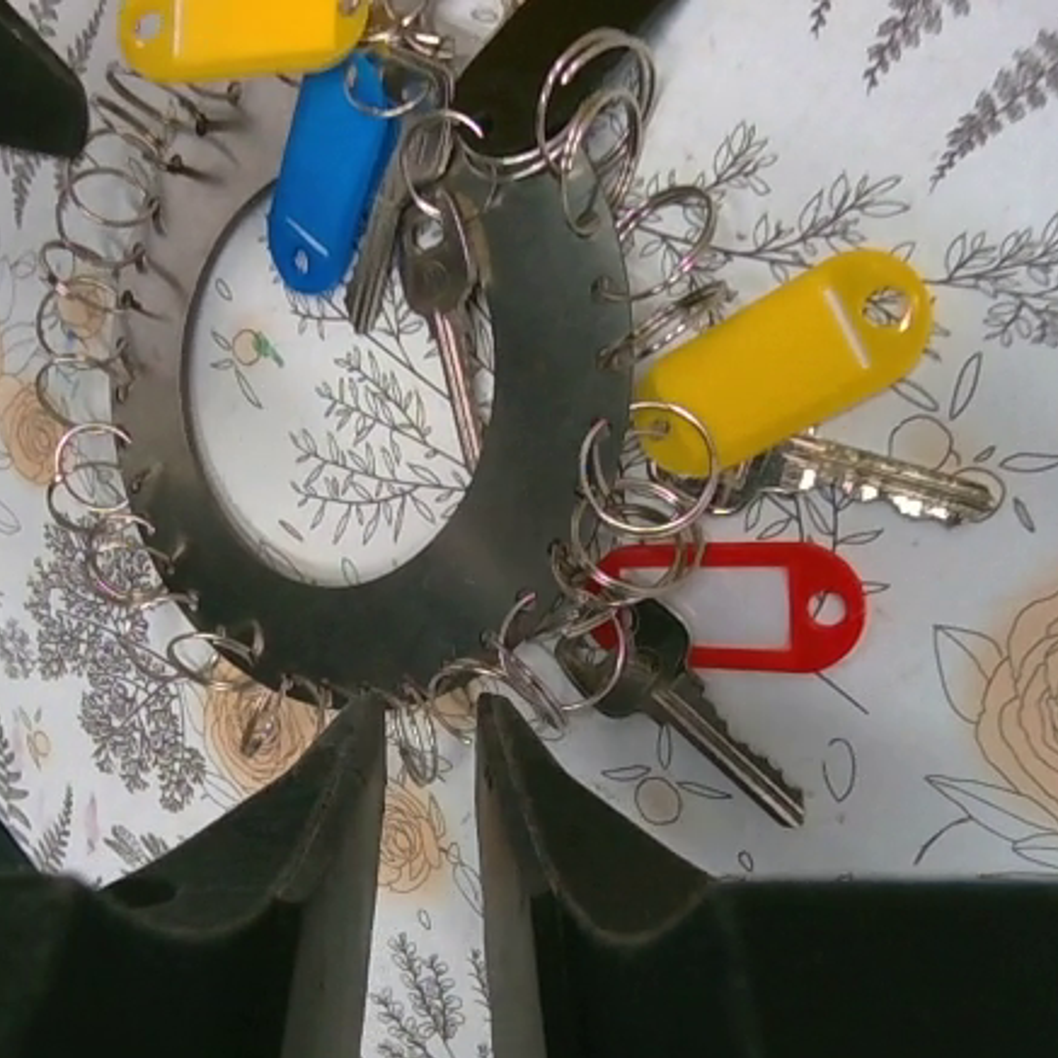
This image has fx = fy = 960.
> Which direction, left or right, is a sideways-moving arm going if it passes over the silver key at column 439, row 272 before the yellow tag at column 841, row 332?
Right
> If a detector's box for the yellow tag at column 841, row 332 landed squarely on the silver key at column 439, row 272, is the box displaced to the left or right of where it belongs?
Left
